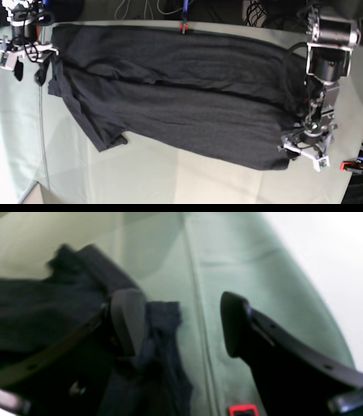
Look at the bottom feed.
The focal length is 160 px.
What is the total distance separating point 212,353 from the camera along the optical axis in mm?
193

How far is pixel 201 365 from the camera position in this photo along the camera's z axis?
191 mm

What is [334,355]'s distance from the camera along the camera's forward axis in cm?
18.1

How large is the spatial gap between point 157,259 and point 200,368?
0.623ft

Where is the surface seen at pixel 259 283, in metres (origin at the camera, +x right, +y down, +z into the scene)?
(0.114, -0.045, 0.230)

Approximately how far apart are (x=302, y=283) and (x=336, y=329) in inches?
2.83

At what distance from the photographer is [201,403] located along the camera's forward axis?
6.90 inches

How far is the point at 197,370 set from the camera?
18.9cm

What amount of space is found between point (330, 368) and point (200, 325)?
6.41 inches

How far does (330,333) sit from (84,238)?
1.465 feet

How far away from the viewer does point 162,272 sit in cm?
25.5

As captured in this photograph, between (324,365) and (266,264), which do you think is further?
(266,264)

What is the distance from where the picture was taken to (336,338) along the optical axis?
0.620ft

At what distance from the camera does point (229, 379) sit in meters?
0.180

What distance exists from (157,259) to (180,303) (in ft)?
0.319

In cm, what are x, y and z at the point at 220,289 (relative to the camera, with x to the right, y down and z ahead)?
(5.7, -3.7, 23.2)

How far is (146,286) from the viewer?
0.811 ft

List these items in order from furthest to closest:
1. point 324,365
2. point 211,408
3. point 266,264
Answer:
point 266,264 → point 211,408 → point 324,365

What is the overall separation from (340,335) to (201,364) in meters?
0.176

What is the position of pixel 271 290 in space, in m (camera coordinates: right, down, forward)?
(0.129, -0.034, 0.223)

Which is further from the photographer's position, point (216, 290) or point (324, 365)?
point (216, 290)

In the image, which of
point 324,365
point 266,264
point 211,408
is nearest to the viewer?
point 324,365
